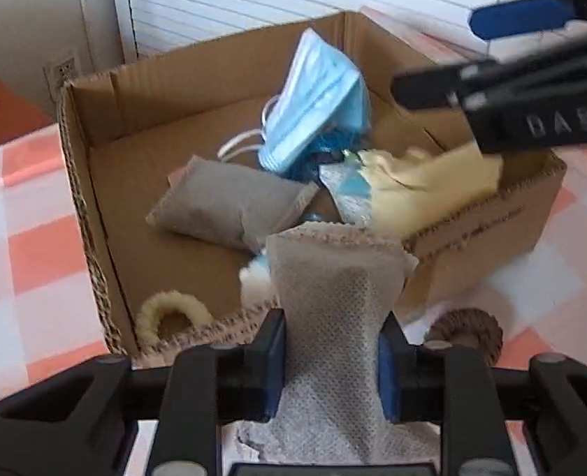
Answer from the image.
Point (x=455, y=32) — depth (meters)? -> 0.536 m or so.
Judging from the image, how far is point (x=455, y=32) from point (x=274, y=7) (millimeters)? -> Approximately 279 mm.
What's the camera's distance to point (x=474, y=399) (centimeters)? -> Somewhere near 8.1 cm.
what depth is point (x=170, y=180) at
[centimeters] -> About 35.3 cm from the camera.
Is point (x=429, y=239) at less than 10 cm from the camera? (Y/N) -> N
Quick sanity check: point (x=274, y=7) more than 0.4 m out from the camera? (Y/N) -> Y
